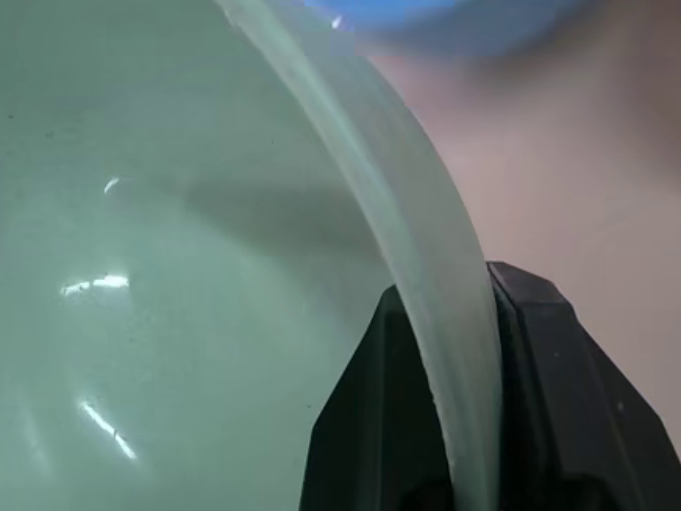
Is the spot at <572, 383> more in the foreground than the spot at <105, 386>?
Yes.

From where the camera is, is the spot at <424, 414> the more distant one compared to the spot at <225, 371>?
No.

Say how far the spot at <680, 199> is from the spot at <82, 428>.
16.5 cm or so.

At what distance from the camera does the spot at <175, 289> appear?
Maybe 14.8 cm.

What distance is there between the spot at <175, 289> and the spot at <424, 414>?
The distance is about 9.9 cm.

Would you say the spot at <82, 428> lies more than 20 cm from where the camera is?
No.

What's the camera depth reading for the spot at <680, 199>?
Somewhere near 15.5 cm.

